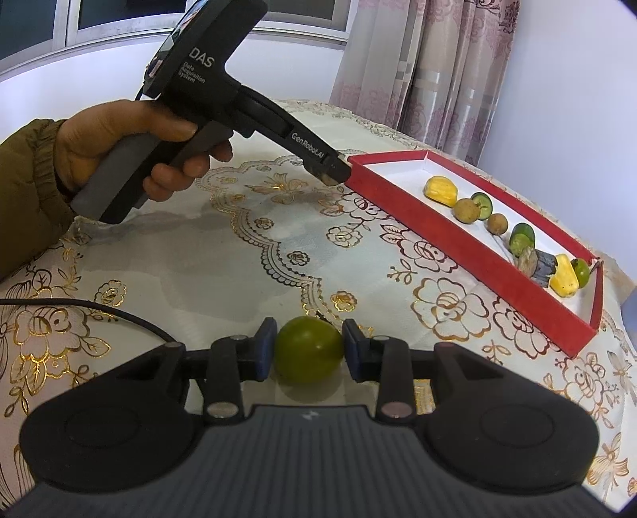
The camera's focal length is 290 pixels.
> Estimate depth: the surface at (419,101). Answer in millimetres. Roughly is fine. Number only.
835
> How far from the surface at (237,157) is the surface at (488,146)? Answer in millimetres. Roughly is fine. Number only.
1176
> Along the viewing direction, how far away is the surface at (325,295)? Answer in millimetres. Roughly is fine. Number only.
200
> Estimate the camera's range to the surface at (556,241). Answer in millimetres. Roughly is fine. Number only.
292
